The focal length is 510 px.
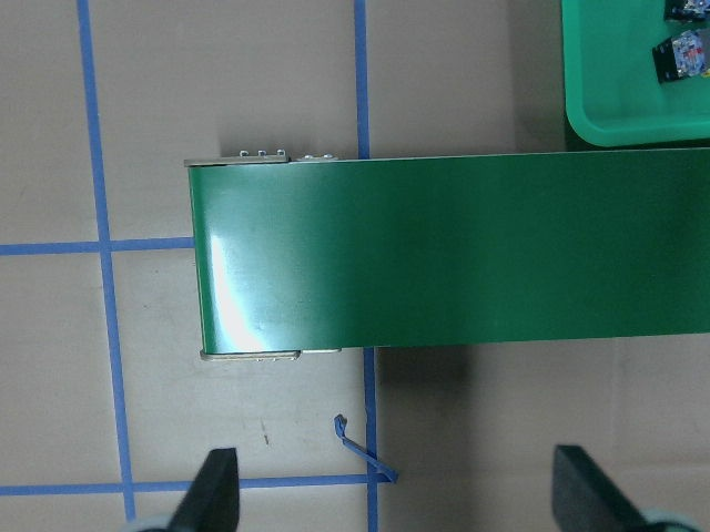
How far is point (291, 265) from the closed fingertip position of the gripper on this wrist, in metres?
0.257

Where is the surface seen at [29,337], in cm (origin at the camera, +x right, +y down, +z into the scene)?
(-31.0, 6.8, 47.9)

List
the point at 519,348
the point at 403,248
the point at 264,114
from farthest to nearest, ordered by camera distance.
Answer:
1. the point at 519,348
2. the point at 264,114
3. the point at 403,248

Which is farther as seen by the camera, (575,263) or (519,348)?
(519,348)

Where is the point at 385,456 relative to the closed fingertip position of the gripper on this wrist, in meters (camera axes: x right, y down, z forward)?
(0.013, 0.129, 0.342)

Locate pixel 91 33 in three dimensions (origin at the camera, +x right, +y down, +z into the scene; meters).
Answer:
(-0.233, -0.202, 0.444)

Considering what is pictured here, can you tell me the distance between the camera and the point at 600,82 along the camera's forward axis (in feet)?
1.497

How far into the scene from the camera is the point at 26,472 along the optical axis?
19.61 inches

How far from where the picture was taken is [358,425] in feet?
1.633

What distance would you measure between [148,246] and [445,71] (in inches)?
12.27

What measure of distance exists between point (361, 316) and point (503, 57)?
0.263 metres

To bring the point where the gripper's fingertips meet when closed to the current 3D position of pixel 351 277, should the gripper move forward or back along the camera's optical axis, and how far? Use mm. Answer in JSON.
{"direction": "forward", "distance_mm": 243}

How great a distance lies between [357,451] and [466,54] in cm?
38.3

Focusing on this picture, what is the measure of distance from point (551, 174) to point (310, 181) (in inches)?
7.35

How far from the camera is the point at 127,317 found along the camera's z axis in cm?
47.8

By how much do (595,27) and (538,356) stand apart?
0.991 ft

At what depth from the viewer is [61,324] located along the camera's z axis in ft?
1.568

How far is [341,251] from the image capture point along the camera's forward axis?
401mm

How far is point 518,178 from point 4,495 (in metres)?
0.565

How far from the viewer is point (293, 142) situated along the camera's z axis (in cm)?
46.1

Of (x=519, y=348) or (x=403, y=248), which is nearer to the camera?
(x=403, y=248)

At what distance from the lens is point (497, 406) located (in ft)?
1.634

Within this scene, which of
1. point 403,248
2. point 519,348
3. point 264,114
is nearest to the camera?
point 403,248

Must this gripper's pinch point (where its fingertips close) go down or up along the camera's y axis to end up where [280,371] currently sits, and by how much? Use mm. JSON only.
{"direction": "down", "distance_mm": 43}

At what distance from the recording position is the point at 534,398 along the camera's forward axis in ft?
1.633

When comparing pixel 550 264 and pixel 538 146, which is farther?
pixel 538 146

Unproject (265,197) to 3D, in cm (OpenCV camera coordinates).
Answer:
(-7.2, -5.2, 39.4)
